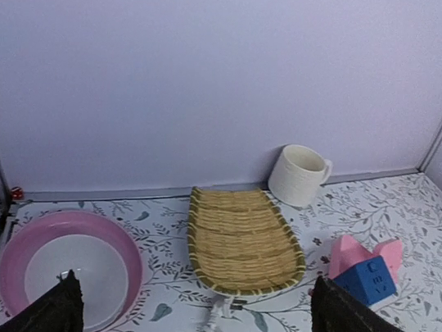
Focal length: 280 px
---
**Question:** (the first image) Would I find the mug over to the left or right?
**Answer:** right

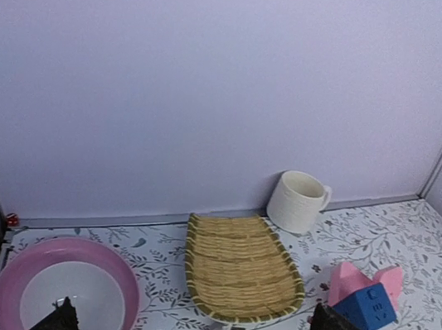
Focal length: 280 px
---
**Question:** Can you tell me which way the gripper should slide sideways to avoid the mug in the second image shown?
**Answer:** left

